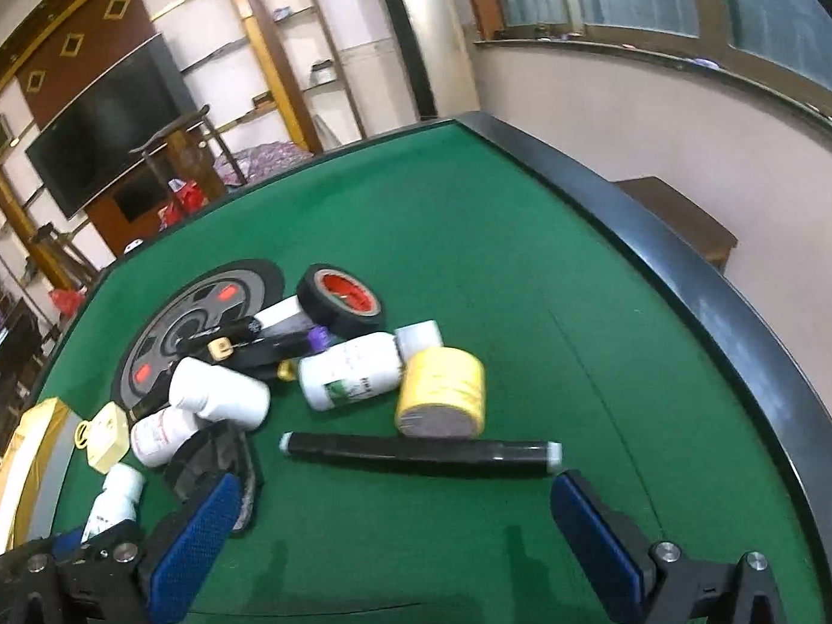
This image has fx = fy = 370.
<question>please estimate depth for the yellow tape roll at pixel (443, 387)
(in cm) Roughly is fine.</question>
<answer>Around 16 cm.</answer>
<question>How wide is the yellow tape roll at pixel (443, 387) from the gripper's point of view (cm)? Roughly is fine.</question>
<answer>Around 4 cm.</answer>
